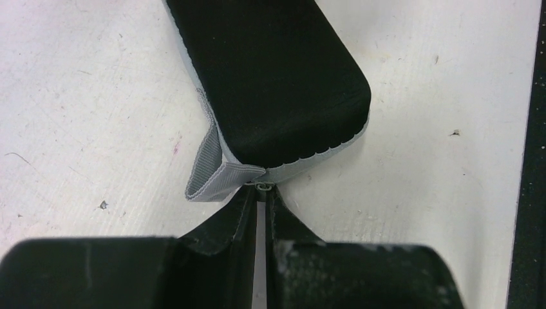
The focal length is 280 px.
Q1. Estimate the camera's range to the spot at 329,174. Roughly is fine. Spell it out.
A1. sixteen centimetres

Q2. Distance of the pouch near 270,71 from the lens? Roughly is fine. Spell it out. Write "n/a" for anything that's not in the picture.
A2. twelve centimetres

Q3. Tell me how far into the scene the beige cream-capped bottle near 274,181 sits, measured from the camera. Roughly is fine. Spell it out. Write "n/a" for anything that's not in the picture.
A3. n/a

